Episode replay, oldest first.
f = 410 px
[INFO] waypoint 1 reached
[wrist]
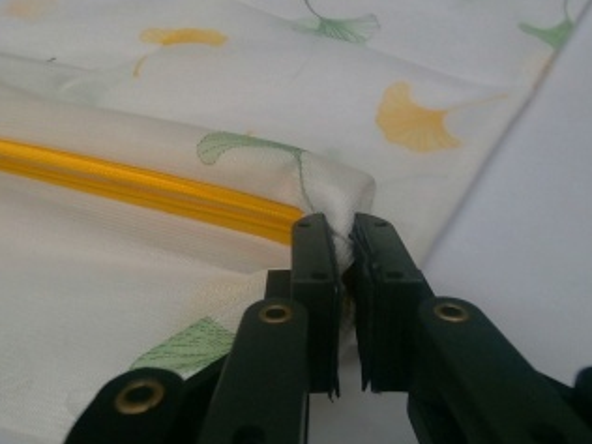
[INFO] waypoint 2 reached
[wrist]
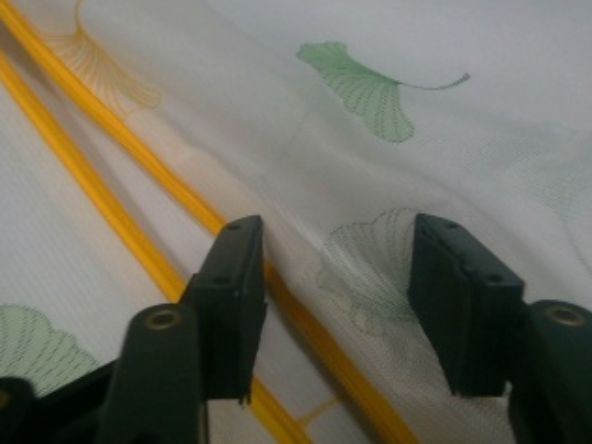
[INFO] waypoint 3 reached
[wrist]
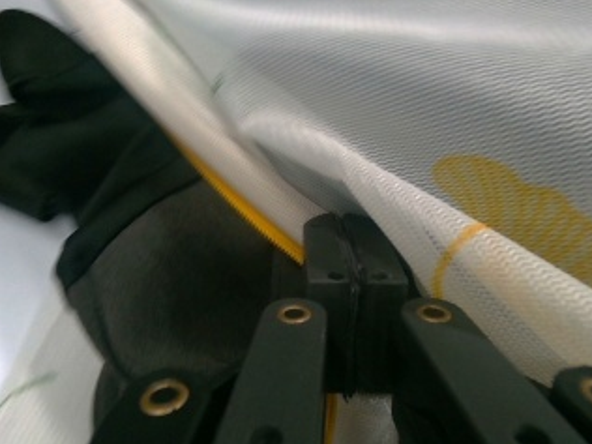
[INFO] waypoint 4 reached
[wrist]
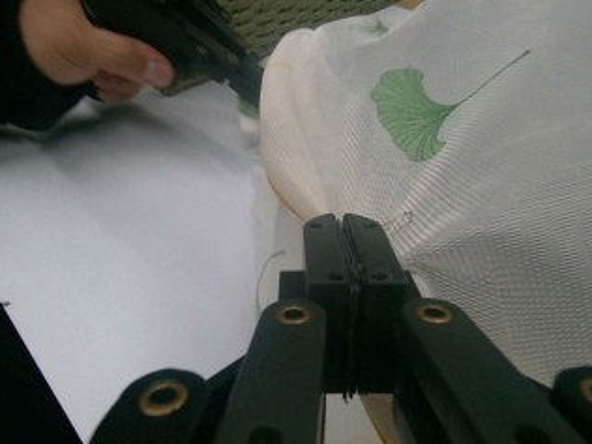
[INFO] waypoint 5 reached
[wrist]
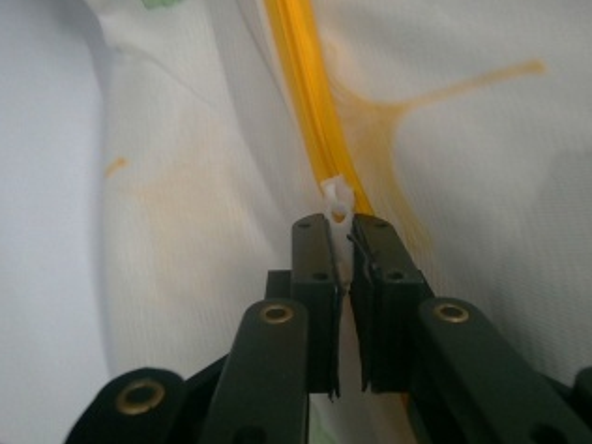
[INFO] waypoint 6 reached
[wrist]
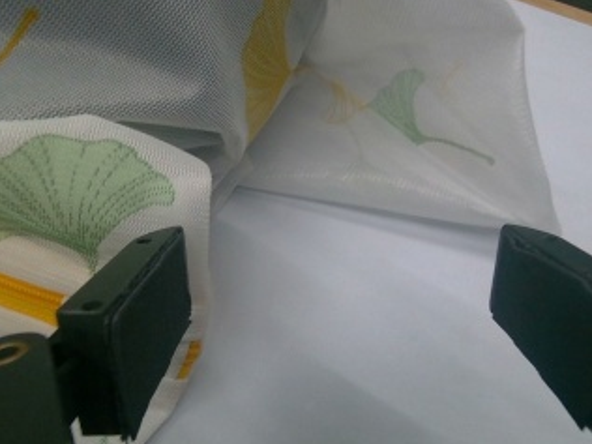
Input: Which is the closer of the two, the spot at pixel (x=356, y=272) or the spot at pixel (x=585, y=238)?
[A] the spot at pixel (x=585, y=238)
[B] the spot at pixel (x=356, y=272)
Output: B
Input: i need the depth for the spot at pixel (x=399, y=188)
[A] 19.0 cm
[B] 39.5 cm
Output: A
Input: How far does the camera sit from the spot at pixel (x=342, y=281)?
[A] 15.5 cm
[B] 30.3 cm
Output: A
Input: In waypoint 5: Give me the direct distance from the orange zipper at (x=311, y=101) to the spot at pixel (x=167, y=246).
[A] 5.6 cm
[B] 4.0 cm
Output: A
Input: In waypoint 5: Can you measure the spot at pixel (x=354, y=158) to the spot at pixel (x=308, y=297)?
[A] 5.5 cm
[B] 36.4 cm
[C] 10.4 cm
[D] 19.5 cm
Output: A
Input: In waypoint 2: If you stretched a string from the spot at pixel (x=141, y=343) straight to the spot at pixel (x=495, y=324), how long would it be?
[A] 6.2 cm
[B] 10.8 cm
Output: A
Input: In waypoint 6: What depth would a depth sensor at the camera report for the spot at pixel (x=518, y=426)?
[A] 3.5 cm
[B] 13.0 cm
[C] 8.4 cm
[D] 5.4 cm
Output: B
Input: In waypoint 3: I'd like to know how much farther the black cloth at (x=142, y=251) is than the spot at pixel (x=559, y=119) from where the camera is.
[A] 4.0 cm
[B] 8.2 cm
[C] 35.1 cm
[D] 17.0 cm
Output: B
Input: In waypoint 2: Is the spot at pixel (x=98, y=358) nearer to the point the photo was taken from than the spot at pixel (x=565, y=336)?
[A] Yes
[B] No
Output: B
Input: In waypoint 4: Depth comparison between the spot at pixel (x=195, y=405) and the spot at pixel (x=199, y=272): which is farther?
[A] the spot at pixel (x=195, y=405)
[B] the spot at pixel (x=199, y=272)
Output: B
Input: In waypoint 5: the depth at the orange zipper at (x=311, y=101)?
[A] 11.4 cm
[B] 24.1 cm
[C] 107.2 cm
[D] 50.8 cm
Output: A
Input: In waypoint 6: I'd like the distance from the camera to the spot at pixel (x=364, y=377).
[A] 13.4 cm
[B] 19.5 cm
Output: A
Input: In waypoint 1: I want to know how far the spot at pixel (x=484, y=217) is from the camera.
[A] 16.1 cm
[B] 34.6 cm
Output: A
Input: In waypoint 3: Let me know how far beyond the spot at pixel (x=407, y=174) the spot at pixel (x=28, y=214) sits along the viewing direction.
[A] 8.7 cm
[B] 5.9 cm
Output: B
